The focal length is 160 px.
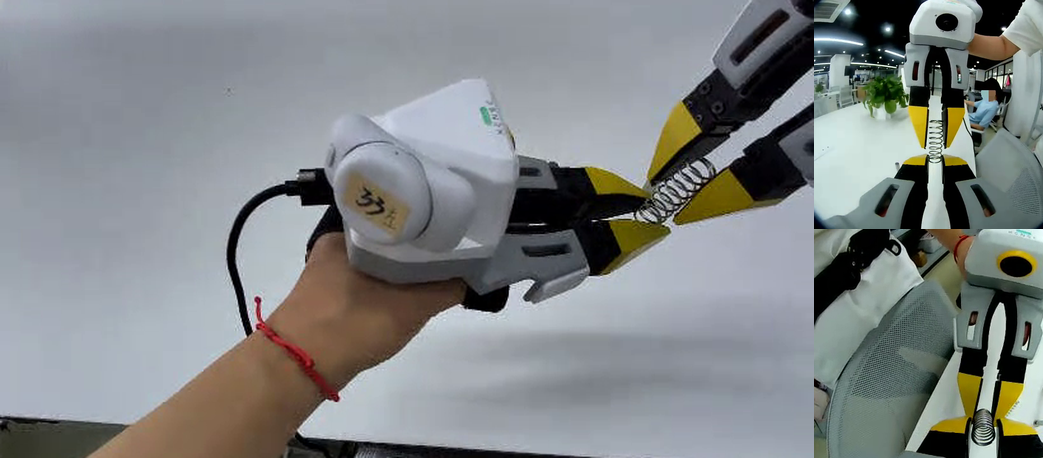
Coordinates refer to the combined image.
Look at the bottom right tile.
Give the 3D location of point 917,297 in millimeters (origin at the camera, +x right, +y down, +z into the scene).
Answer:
(-25, -91, 308)

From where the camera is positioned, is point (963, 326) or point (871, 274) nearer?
point (963, 326)

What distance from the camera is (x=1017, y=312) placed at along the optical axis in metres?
0.119

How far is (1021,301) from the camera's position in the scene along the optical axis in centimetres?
11.8

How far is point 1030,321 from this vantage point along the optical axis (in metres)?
0.115

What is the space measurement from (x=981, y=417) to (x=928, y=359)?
0.863ft

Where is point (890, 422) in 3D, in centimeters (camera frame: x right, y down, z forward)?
(-9.5, 16.6, 31.0)

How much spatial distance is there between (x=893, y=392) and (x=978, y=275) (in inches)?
11.41

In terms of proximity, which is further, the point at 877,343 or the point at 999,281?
the point at 877,343

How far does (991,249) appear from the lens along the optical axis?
3.21 inches

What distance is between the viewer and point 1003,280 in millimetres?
108

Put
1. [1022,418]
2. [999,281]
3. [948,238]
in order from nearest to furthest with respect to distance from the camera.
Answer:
1. [999,281]
2. [948,238]
3. [1022,418]

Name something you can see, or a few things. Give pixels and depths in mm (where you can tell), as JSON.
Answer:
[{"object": "spring", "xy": [982, 426], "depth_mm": 94}, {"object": "grey mesh chair", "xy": [885, 392]}]

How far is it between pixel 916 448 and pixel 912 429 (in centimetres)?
6.2

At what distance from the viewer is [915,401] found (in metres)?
0.358

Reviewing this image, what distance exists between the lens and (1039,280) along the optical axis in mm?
87

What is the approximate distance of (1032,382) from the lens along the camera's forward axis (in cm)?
27.3

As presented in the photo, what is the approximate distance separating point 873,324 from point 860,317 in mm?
33
